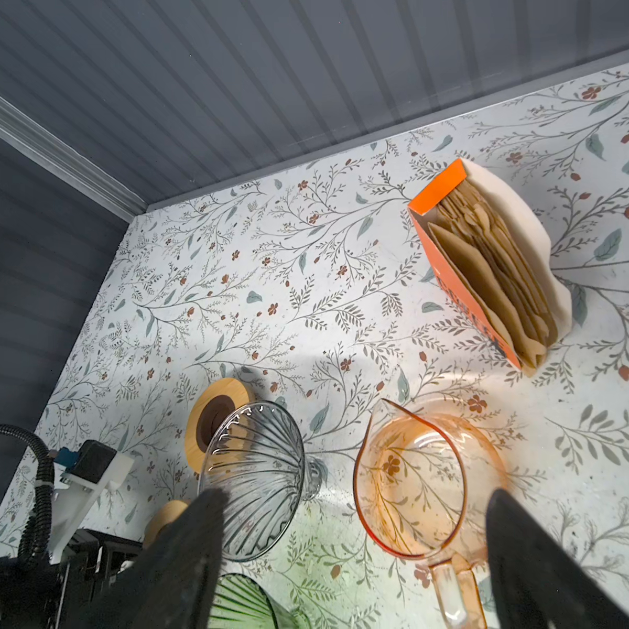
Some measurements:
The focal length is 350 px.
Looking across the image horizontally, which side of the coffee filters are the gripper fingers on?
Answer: Left
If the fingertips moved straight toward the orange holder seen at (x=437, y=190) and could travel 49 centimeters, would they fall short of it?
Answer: Nope
